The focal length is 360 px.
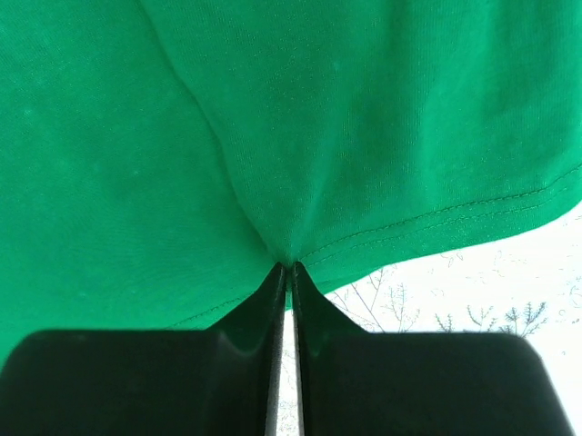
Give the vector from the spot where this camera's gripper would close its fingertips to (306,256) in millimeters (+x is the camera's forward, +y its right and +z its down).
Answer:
(7, 8, -4)

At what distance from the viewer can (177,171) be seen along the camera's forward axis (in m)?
0.131

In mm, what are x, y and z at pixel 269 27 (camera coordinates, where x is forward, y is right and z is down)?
(106, -6, -58)

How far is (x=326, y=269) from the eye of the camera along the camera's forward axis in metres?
0.162

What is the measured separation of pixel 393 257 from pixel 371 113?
6.9 centimetres

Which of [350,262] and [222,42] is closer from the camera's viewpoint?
[222,42]

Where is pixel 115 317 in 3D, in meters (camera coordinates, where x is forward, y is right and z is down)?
(0.170, -0.084, 0.046)

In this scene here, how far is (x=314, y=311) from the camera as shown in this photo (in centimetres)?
9.1

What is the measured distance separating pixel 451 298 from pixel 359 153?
0.112 metres

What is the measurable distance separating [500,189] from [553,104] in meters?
0.037

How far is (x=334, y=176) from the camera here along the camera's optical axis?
0.458ft

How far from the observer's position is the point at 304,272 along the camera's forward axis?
128 mm

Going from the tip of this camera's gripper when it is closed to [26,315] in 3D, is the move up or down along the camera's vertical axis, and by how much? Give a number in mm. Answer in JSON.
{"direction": "down", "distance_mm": 24}

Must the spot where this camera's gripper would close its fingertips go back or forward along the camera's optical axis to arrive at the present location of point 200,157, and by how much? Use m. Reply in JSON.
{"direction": "back", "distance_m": 0.020}

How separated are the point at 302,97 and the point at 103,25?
6.2 cm

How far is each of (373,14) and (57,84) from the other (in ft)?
0.323

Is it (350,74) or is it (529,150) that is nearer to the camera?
(350,74)

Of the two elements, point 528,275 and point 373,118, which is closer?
point 373,118

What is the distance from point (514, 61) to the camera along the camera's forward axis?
0.405ft

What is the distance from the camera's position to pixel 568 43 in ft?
0.389

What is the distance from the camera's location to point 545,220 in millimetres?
164

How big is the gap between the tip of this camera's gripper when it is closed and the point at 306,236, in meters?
0.015

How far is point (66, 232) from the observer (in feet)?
0.455

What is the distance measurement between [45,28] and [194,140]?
51mm

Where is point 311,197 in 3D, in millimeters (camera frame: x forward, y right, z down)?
(141, 8, -10)

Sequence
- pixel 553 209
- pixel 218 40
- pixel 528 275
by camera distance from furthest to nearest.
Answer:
pixel 528 275 → pixel 553 209 → pixel 218 40

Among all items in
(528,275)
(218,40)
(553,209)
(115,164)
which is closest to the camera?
(218,40)
